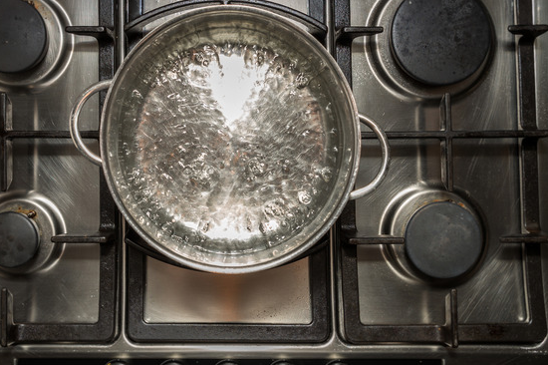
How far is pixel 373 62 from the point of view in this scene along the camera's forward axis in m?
0.66

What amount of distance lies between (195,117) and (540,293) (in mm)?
550

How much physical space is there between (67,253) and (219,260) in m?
0.24

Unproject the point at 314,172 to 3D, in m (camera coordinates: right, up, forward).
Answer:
(0.05, 0.01, 0.61)

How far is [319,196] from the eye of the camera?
2.00 feet

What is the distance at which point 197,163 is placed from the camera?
587mm

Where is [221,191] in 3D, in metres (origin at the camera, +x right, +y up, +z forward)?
(-0.07, -0.01, 0.60)

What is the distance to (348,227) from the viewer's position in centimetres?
65

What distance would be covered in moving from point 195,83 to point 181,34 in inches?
2.6

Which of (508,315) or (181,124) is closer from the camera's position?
(181,124)

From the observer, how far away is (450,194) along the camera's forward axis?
2.22 feet

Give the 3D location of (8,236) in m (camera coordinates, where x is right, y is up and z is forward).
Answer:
(-0.37, -0.08, 0.59)

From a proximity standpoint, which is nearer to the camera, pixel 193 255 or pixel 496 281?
pixel 193 255

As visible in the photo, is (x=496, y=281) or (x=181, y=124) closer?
(x=181, y=124)

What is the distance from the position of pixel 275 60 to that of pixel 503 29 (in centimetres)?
35

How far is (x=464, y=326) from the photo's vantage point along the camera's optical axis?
669mm

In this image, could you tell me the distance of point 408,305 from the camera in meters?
0.68

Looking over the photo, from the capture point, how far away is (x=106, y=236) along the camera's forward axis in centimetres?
60

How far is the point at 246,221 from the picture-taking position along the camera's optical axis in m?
0.61

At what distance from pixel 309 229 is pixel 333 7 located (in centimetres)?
32

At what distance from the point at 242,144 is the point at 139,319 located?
0.97ft
